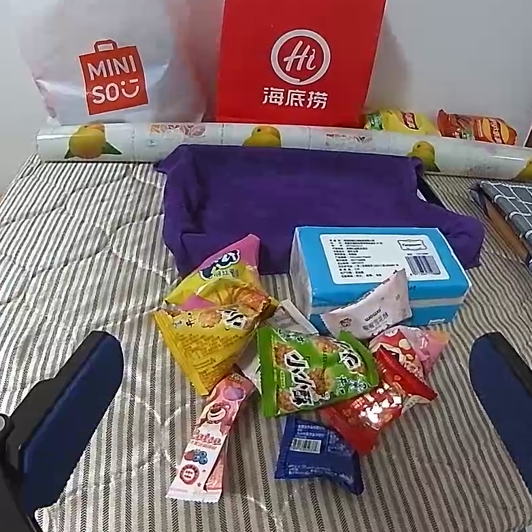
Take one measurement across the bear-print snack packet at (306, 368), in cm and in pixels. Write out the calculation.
Actual size ≈ 7.7 cm
Edge pixels: (260, 372), (374, 363)
Size in the image = √((374 − 260)² + (372 − 363)²) = 114 px
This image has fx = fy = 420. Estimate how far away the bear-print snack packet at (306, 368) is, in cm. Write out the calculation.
Depth = focal length × actual size ÷ size in the image = 420 × 7.7 ÷ 114 = 28.4 cm
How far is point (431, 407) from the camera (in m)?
0.308
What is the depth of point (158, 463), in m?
0.241
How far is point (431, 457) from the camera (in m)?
0.271
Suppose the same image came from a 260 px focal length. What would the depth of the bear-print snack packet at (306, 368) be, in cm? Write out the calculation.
Depth = focal length × actual size ÷ size in the image = 260 × 7.7 ÷ 114 = 17.6 cm
